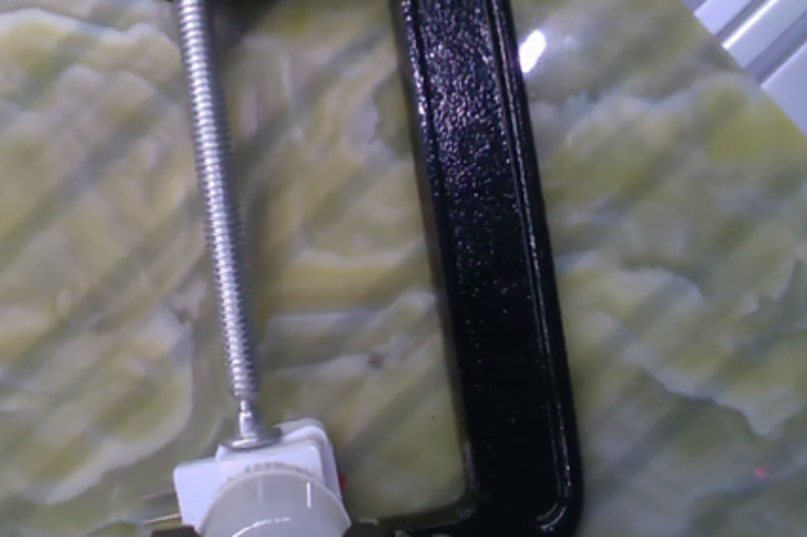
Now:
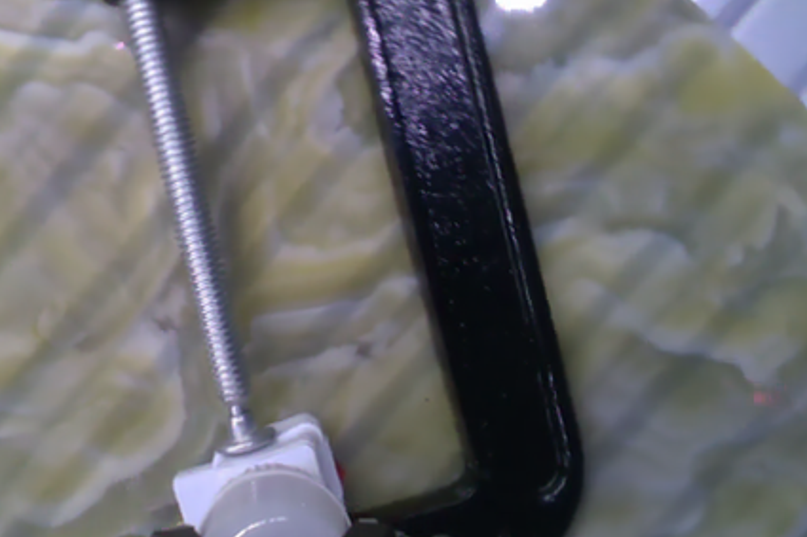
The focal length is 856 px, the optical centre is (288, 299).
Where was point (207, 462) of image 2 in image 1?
[210, 455]
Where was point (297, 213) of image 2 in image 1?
[322, 218]
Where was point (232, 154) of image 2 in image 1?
[265, 155]
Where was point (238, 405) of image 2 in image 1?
[247, 400]
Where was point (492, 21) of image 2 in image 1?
[531, 51]
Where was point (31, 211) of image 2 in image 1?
[62, 190]
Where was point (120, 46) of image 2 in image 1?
[167, 40]
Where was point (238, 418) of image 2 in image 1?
[245, 413]
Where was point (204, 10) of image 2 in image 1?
[252, 13]
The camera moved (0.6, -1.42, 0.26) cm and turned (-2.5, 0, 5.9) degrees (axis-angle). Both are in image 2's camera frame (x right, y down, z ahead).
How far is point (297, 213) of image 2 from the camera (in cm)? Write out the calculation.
Match in image 1: (322, 218)
Lens distortion: small
With the camera's turn undone = (322, 218) rotated by (2.5, 0, -5.9) degrees = (312, 177)
Parallax in y = 177 - 213 = -36 px
Pixels from centre = 177 - 299 = -122 px
Depth = (focal length · move down - pixels from centre · move ahead) / parallax = (856 · (-1.42) - (-122) · 0.26) / (-36) = (-1215.52 - (-31.72)) / (-36) = -1183.8 / (-36) = 32.9 cm
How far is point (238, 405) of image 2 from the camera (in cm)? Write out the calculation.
Match in image 1: (247, 400)
Lens distortion: small
With the camera's turn undone = (247, 400) rotated by (2.5, 0, -5.9) degrees = (256, 366)
Parallax in y = 366 - 405 = -39 px
Pixels from centre = 366 - 299 = 67 px
Depth = (focal length · move down - pixels from centre · move ahead) / parallax = (856 · (-1.42) - 67 · 0.26) / (-39) = (-1215.52 - 17.42) / (-39) = -1232.94 / (-39) = 31.6 cm
